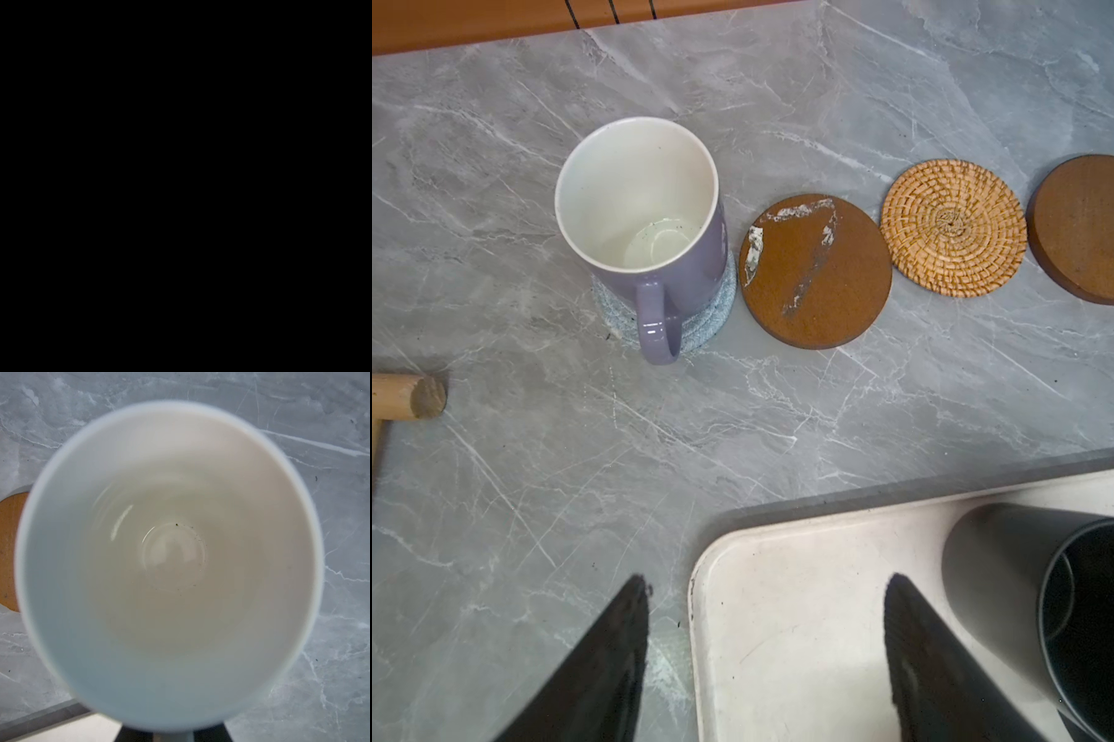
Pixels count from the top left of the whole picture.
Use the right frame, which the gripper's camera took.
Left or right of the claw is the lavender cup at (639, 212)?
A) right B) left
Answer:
B
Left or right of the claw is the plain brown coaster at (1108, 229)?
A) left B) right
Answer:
B
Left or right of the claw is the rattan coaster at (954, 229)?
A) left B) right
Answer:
B
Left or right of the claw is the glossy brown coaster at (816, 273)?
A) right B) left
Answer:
A
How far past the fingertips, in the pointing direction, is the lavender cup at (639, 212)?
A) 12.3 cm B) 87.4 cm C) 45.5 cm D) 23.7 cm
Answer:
D
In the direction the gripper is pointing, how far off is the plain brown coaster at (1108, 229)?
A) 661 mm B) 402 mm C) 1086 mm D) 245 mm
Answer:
D
